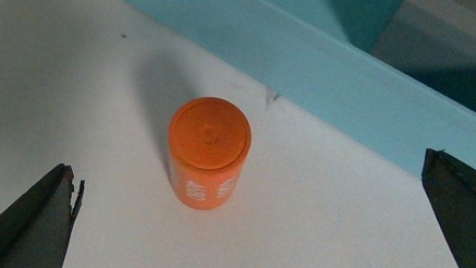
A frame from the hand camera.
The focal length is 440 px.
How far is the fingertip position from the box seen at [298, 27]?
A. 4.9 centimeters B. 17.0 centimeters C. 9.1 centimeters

B. 17.0 centimeters

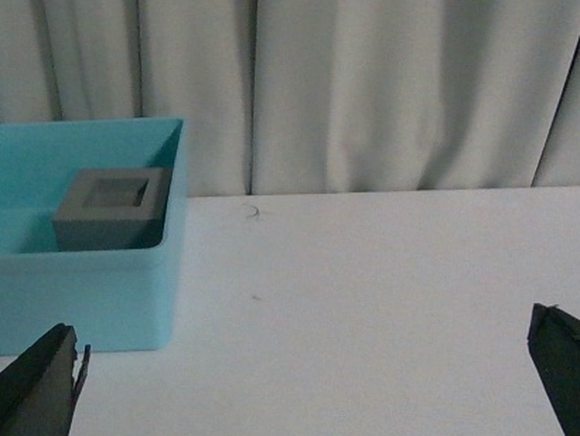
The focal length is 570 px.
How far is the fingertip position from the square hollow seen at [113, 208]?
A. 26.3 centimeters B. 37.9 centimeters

B. 37.9 centimeters

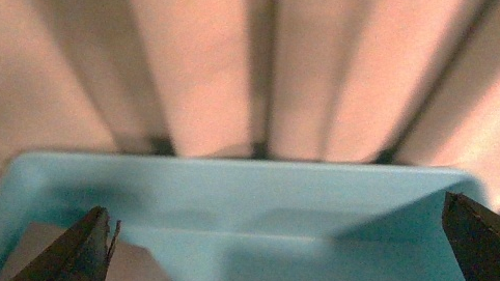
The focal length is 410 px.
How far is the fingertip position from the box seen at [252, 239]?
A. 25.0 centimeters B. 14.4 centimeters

A. 25.0 centimeters

